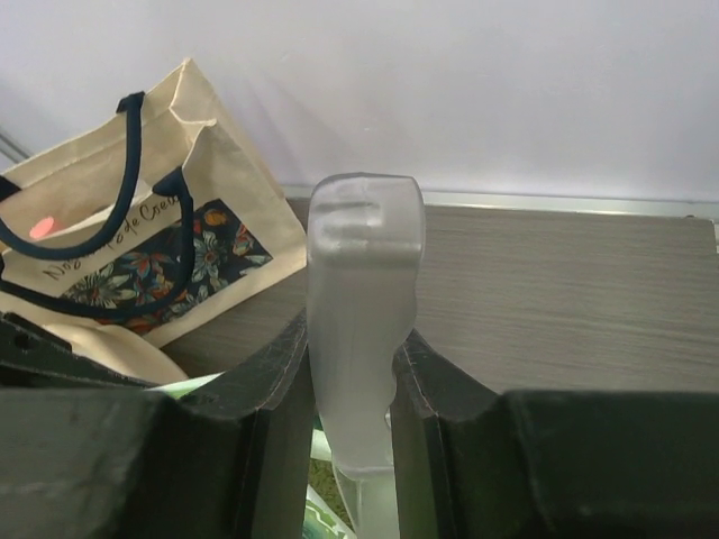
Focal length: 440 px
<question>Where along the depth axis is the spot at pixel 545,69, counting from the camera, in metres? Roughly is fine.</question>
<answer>Around 0.44 metres.</answer>
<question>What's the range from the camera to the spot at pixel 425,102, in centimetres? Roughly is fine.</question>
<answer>Around 51 centimetres.</answer>
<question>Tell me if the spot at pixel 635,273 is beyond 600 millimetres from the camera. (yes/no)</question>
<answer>No.</answer>
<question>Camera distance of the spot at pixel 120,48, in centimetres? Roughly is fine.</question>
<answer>Around 57 centimetres.</answer>
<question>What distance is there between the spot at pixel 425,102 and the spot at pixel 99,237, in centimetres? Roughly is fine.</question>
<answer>Around 37 centimetres.</answer>
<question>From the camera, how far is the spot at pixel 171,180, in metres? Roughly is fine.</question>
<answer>Around 0.41 metres.</answer>
